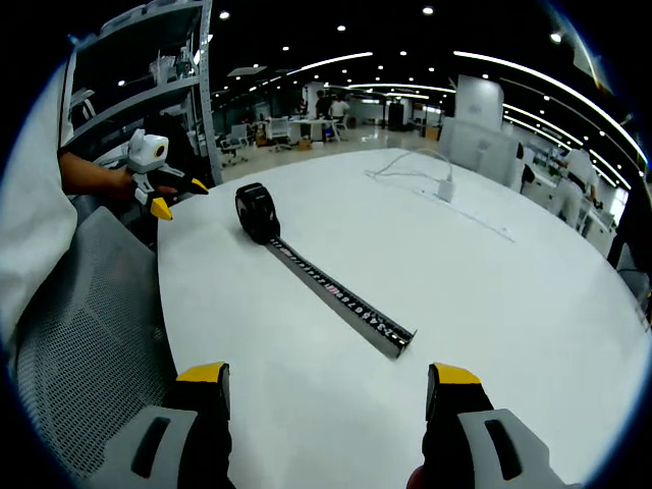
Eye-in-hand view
What distance separates the case at column 256, row 211 from the camera, in m?
Somewhere near 0.296m.
What's the distance from my viewpoint to the spot at column 230, row 144, in m?
Approximately 4.016m.
Taking depth into account, what's the distance between the spot at column 251, row 352 and the spot at column 268, row 243, in m?
Somewhere around 0.177m.
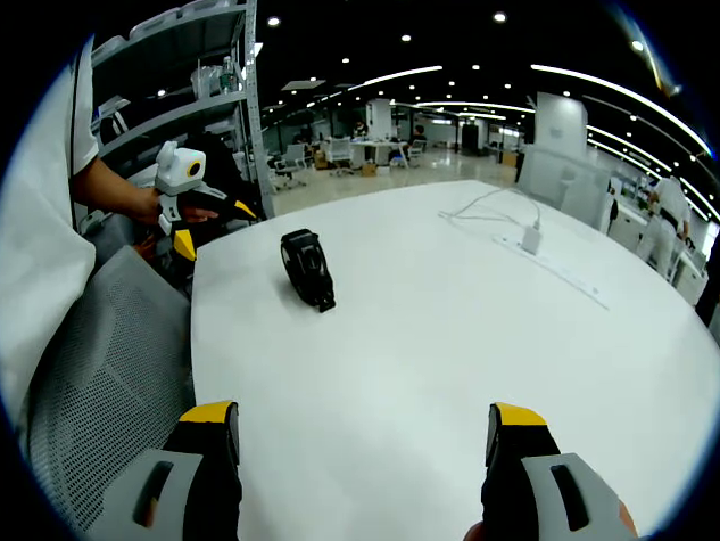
What distance separates the spot at column 334, row 349 from the camera, in m?
Somewhere near 0.243m.
What's the distance from my viewpoint to the spot at column 187, row 230, in m?
Approximately 0.256m.
Taking depth into account, what's the distance between the spot at column 353, row 162 and the spot at column 282, row 476, in m?
Somewhere around 4.863m.
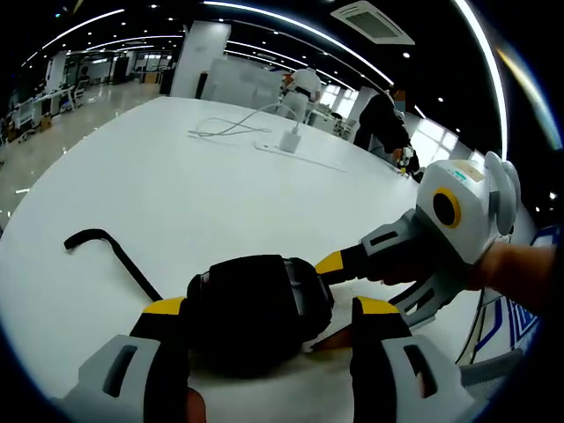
What distance separates the black round plastic tape measure at column 256, row 312 from the camera, in m?
Somewhere near 0.072m.
What's the distance from my viewpoint to the spot at column 323, row 272, in m?
Approximately 0.155m.
Taking depth into account, what's the distance between the spot at column 402, row 236 and the black round plastic tape measure at column 256, row 312, in m?
Somewhere around 0.129m.
